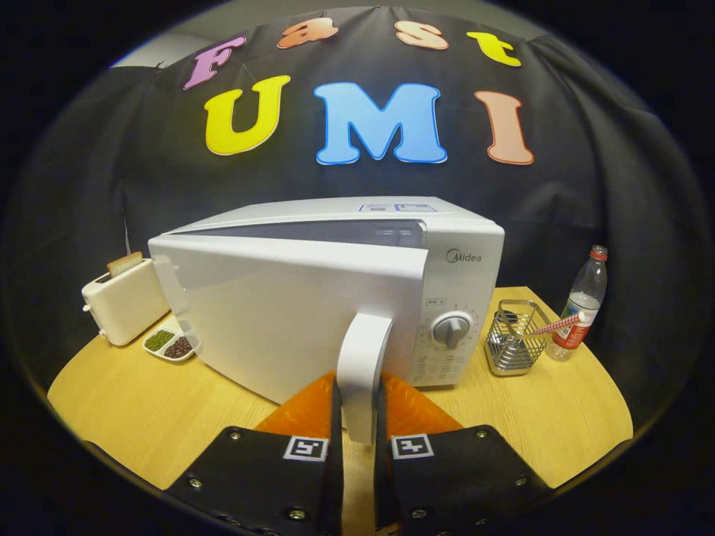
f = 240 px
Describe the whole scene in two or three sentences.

A gripper with orange fingers holds the handle of a white microwave whose door is slightly open on a light wooden table. A toaster and a small divided dish sit to the left, with a wire basket and a plastic bottle to the right. Colourful letters spelling 'Fast UMI' hang on a black cloth behind.

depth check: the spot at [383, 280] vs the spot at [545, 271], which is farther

spot at [545, 271]

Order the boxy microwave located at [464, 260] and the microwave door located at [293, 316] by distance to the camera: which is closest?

microwave door

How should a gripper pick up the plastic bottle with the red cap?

Gently around its body, keeping it upright

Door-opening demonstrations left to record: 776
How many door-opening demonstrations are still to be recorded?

There are 776 demonstrations left to record.

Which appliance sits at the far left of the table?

A white toaster

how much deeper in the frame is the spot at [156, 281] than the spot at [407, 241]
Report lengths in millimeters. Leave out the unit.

271

